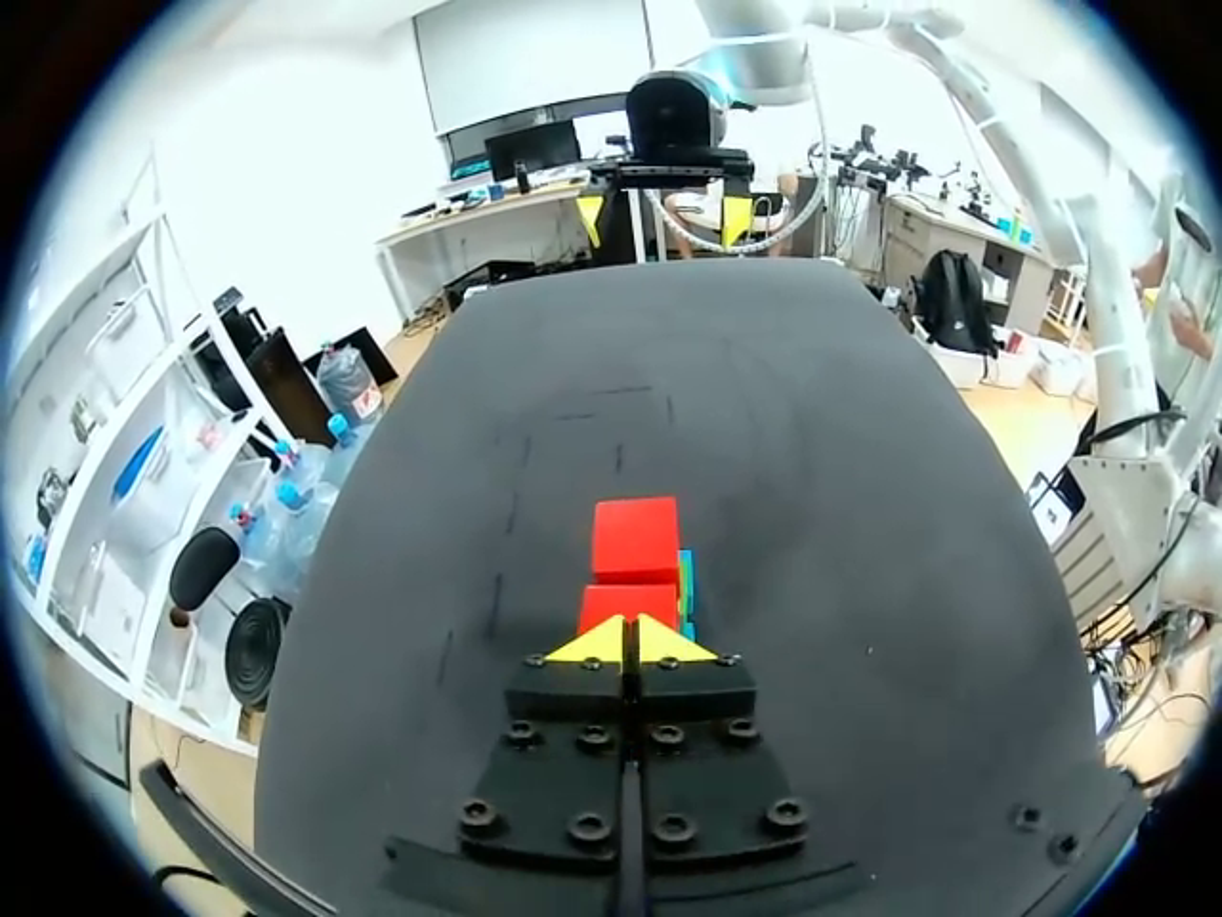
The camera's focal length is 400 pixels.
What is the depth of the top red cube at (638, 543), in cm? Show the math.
True size ~ 3.0 cm
Edge pixels: (592, 543), (678, 543)
Size in pixels = 678 - 592 = 86 px
Distance from the camera = focal length * true size / size in pixels = 400 * 3.0 / 86 = 14.0 cm
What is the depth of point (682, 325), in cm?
47.0
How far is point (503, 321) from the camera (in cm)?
54.9
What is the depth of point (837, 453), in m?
0.308
